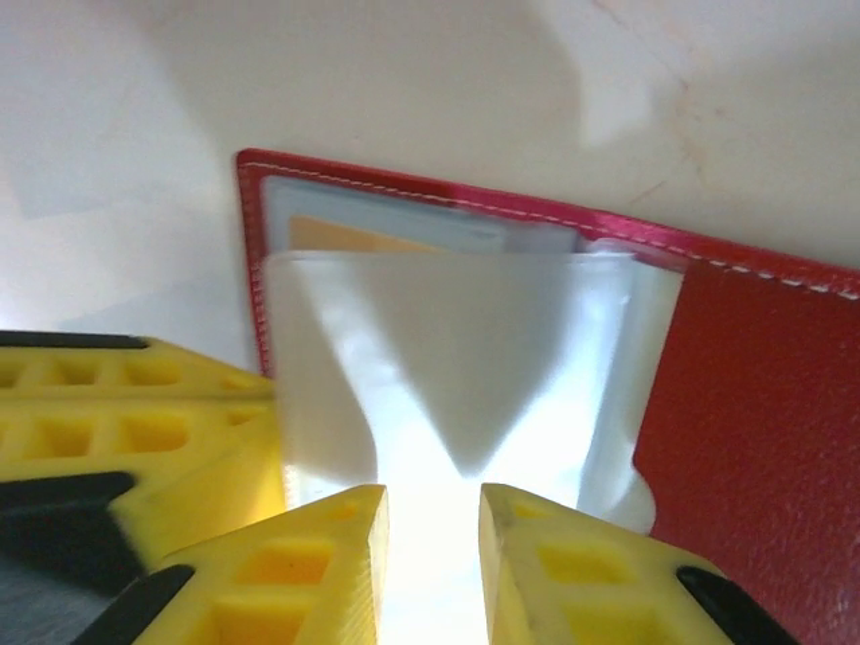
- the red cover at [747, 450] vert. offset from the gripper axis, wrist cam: Up: 2 cm
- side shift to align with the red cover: Right: 5 cm
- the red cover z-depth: 8 cm
